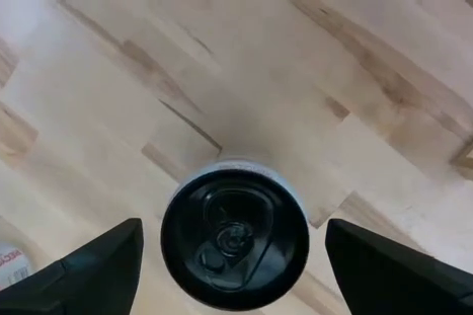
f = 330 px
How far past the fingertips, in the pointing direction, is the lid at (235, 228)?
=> approx. 0.012m
